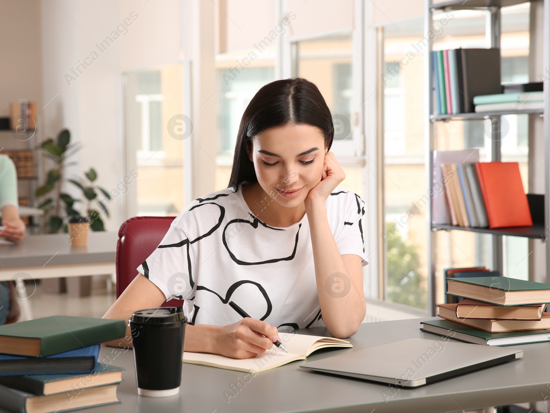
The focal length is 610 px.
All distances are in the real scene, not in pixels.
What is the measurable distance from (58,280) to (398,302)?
3.69 m

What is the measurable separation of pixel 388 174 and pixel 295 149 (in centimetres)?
221

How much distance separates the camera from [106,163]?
668 centimetres

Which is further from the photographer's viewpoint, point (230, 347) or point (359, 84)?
point (359, 84)

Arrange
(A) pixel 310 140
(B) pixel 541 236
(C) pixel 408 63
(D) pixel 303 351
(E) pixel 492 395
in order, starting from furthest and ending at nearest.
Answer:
1. (C) pixel 408 63
2. (B) pixel 541 236
3. (A) pixel 310 140
4. (D) pixel 303 351
5. (E) pixel 492 395

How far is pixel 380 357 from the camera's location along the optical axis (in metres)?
1.05

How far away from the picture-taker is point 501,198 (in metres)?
2.42

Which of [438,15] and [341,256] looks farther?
[438,15]

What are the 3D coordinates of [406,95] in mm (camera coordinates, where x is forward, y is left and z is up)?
(3371, -719, 605)

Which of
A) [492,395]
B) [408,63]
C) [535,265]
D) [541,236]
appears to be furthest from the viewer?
[408,63]

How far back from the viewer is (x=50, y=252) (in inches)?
96.6

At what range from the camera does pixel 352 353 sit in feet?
3.54

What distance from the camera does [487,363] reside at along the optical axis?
1.04 m

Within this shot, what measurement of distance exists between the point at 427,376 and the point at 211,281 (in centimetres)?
69

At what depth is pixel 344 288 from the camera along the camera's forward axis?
1.40m

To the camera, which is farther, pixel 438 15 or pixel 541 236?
pixel 438 15

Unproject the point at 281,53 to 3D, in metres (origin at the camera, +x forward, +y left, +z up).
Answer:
(4.27, -0.05, 1.06)

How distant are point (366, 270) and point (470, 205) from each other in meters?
1.29

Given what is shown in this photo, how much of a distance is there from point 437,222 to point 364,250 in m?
1.20

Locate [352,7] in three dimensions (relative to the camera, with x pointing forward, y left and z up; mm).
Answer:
(3579, -449, 1156)

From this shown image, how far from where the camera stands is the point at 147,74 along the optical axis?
20.8 ft

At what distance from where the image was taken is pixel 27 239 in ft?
9.53

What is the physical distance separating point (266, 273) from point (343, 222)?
0.82ft
